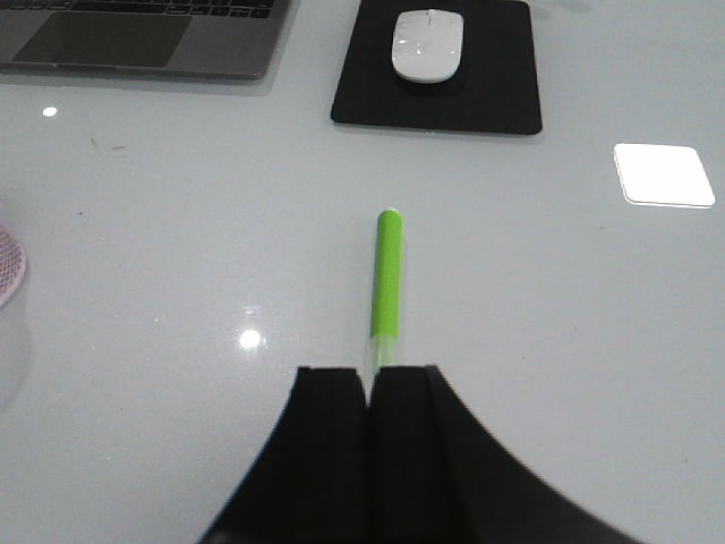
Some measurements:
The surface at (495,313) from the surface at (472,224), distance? Taking depth into account, the surface at (495,313) and the surface at (472,224) are 7 cm apart.
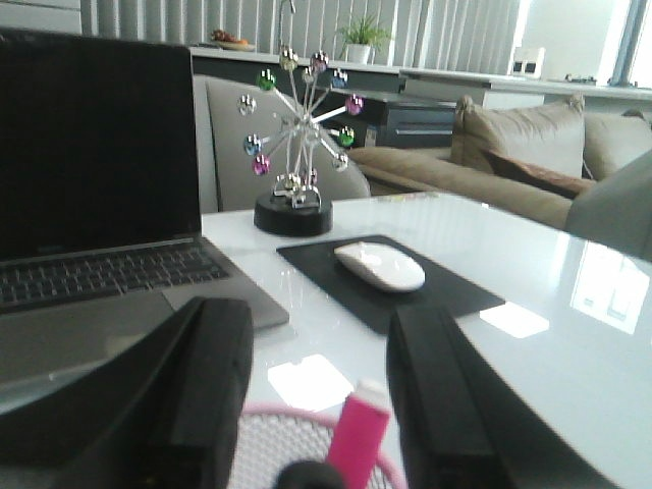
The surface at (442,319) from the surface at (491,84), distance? Taking depth into account, the surface at (442,319) and the surface at (491,84) are 220 cm apart.
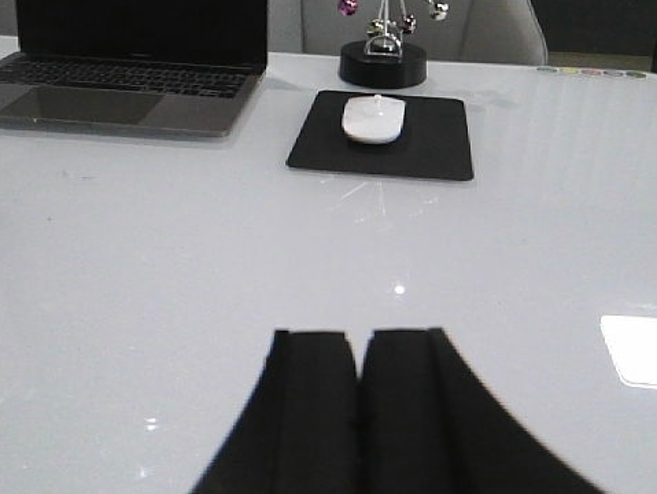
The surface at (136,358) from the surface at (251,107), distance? Taking depth into account, the surface at (136,358) and the surface at (251,107) are 39 cm apart.
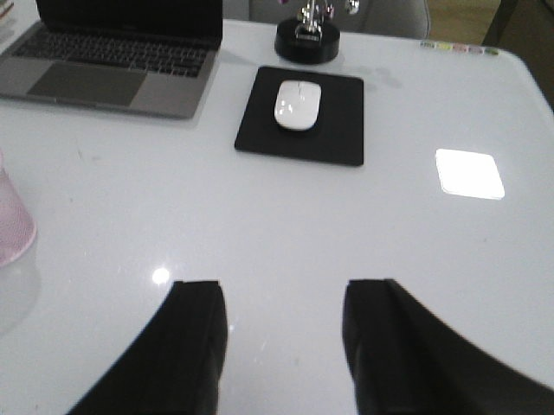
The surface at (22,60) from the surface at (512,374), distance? Taking depth into account, the surface at (22,60) and the surface at (512,374) are 71 cm apart.
